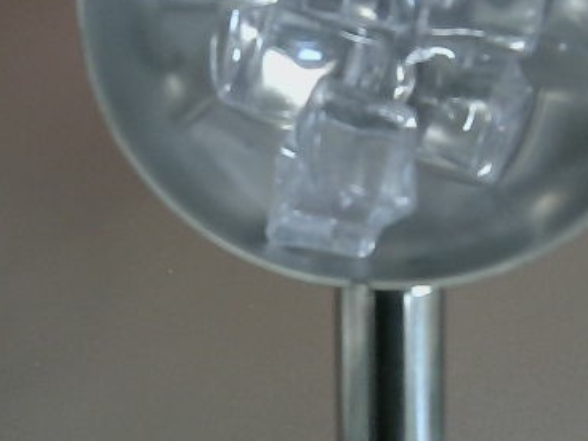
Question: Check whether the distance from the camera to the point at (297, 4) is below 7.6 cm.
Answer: Nope

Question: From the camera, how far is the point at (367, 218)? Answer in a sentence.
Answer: The camera is 11.6 cm from the point at (367, 218).

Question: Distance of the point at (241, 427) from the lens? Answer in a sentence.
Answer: The depth is 29.8 cm.

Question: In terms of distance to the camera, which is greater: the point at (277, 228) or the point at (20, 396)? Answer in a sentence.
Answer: It would be the point at (20, 396).

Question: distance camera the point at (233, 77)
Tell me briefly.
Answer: About 12.8 cm from the camera.

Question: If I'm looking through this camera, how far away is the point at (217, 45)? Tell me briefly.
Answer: About 13.0 cm.

